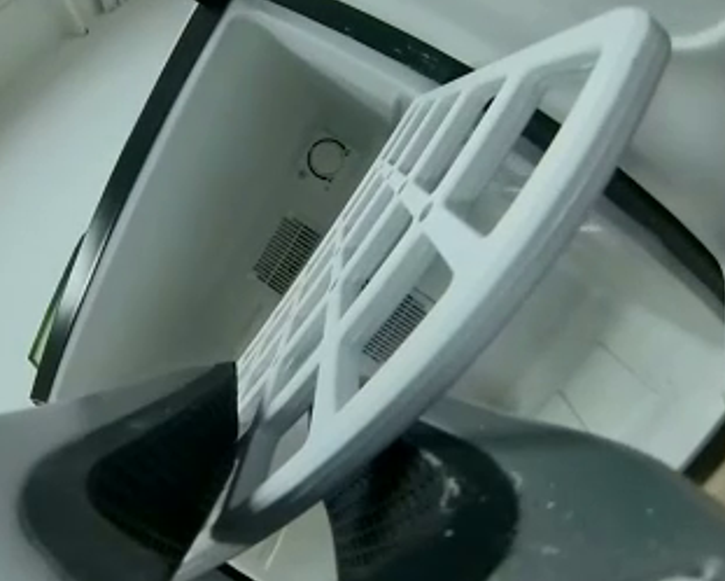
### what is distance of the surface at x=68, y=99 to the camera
114.1 cm

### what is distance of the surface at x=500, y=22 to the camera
7.2 cm

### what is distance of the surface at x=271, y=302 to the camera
40.9 cm

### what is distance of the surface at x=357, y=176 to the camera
35.6 cm

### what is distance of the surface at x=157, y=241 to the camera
22.7 cm

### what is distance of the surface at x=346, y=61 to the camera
15.7 cm

